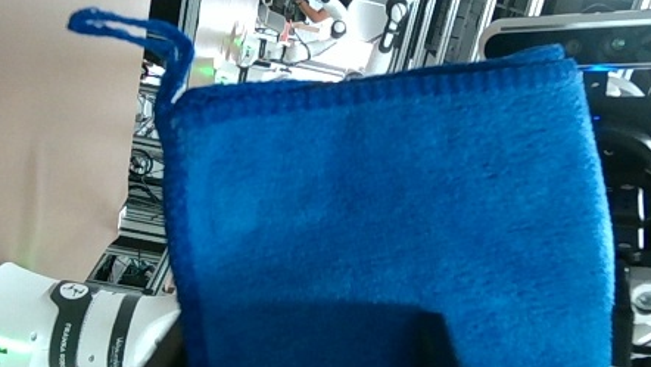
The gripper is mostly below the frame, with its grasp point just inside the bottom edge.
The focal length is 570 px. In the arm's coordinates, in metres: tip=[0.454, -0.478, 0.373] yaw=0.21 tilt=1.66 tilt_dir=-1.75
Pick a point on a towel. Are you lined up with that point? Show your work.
Towel: at (333, 211)
Spot straight below the gripper: left of the image
Error right in the image ≈ 0.054 m
Error up in the image ≈ 0.002 m
Image right, in the arm's axes = (cos(yaw), sin(yaw)) = (cos(0.21), sin(0.21)) = (0.978, 0.208)
Image up, in the arm's axes = (-sin(yaw), cos(yaw)) = (-0.208, 0.978)
Move = error right × image right + error up × image up = 0.054 × (0.978, 0.208) + 0.002 × (-0.208, 0.978) = (0.052, 0.013) m
Target = tip + move = (0.454, -0.478) + (0.052, 0.013) = (0.506, -0.465) m
Length of the move = √(0.052² + 0.013²) = 0.054 m
Lined up (within 0.02 m)? 0.054 ≥ 0.02, so no
